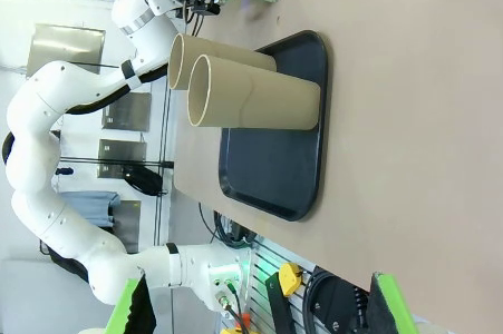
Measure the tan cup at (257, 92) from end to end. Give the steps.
True size ~ 16.7 cm
Endpoints: (189, 90), (319, 95)
Size in pixels = sqrt((319 - 189)**2 + (95 - 90)**2) = 130 px
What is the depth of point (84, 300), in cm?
409.3
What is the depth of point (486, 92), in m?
0.29
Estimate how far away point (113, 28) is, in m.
4.07
